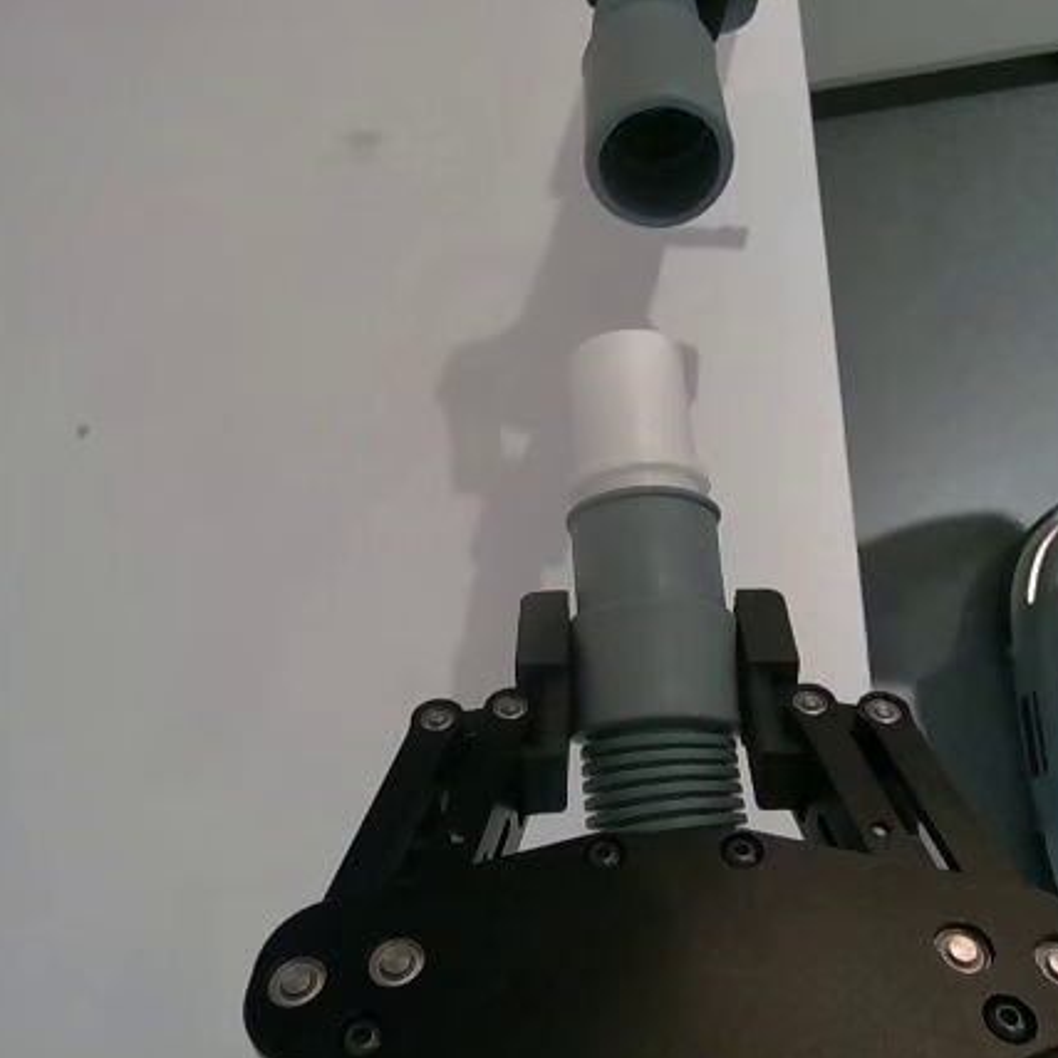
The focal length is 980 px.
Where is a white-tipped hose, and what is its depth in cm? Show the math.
Location: (628, 375)
Endpoints: (574, 419), (688, 410)
Span in the image = √((688 − 574)² + (419 − 410)²) = 114 px
True span ≈ 2.2 cm
Depth = focal length × true span ÷ span in the image = 980 × 2.2 ÷ 114 = 18.9 cm
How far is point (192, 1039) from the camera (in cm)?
29.1
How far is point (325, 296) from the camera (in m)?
0.373
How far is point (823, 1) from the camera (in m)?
0.987
